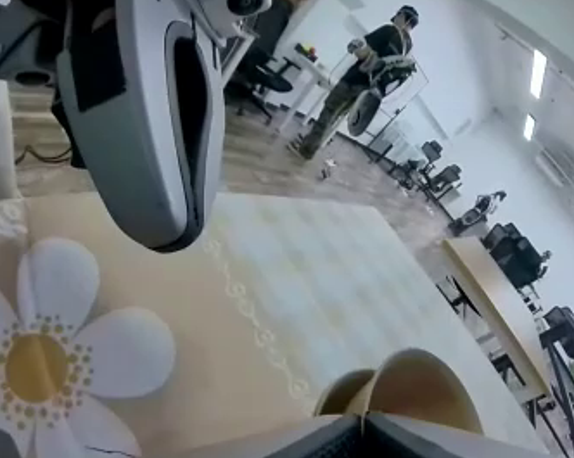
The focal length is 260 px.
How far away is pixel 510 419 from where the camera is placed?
28.8cm

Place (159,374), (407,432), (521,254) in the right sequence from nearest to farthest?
1. (407,432)
2. (159,374)
3. (521,254)

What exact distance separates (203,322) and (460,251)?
1.13 meters

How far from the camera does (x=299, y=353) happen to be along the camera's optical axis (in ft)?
0.72

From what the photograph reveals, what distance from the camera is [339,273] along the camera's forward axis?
346 millimetres

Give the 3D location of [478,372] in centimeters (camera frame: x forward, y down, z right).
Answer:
(34.5, 25.8, 34.1)

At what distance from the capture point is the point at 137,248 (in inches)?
8.78

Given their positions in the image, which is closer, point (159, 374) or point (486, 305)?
point (159, 374)

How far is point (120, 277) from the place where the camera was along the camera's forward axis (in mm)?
195

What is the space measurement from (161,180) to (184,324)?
14.7 centimetres

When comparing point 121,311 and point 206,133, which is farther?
point 121,311

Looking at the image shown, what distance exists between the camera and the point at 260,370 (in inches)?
7.57

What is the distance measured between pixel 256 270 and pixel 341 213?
0.26m

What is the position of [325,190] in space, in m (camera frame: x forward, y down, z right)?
(2.611, -0.381, 0.371)

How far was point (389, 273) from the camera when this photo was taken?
16.73 inches

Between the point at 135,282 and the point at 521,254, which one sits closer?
the point at 135,282

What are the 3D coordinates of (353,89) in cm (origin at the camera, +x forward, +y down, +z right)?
(218.1, -123.6, 51.2)

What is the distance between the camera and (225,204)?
0.33 m

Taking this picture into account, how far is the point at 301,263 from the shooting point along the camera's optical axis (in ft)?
1.05

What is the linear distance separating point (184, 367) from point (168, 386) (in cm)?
1.8

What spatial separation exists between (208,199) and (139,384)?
128 mm

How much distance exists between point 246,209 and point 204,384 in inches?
8.48

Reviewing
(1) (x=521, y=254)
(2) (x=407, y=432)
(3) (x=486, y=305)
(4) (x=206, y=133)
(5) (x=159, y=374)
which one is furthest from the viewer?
(1) (x=521, y=254)
